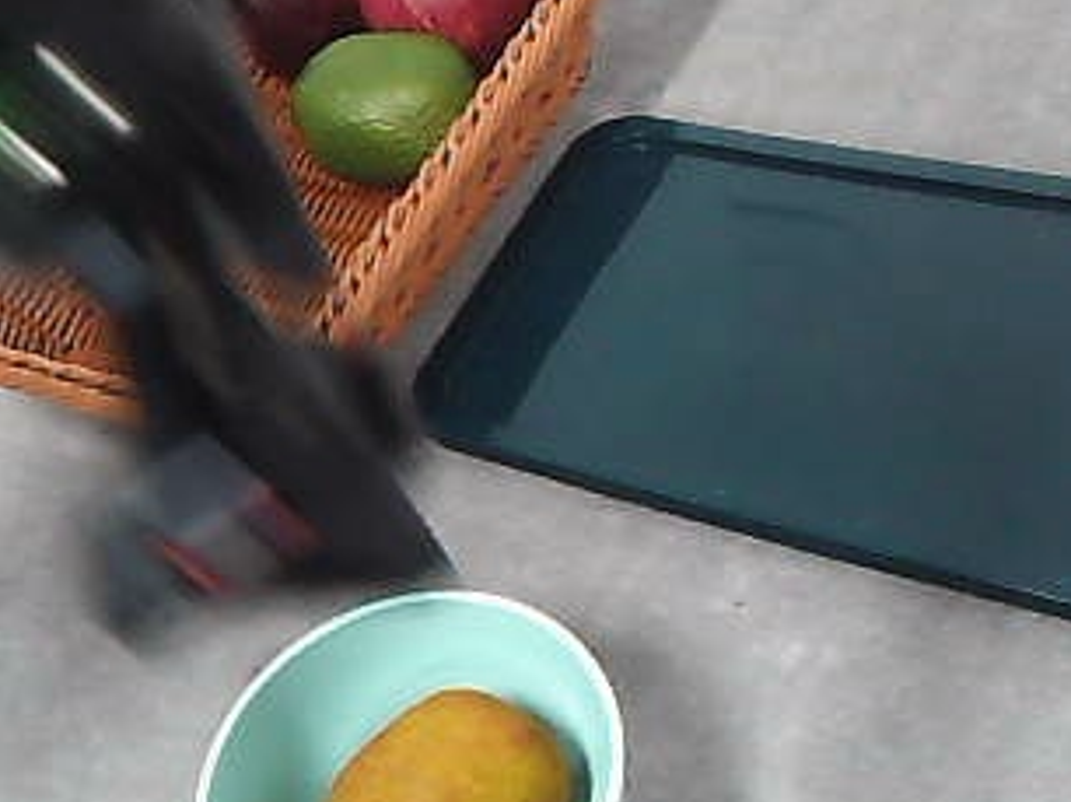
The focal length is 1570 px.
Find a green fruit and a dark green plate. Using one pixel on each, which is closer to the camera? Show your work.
Green fruit: at (379, 103), depth ≈ 58.2 cm
Dark green plate: at (985, 383), depth ≈ 50.0 cm
Compare the depths: 50.0 < 58.2
Closer: dark green plate
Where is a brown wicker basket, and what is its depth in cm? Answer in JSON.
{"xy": [418, 243], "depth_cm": 55.1}
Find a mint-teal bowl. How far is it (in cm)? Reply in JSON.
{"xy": [386, 656], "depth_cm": 46.5}
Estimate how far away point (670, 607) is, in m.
0.494
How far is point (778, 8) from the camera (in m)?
0.633
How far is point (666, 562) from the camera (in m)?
0.503
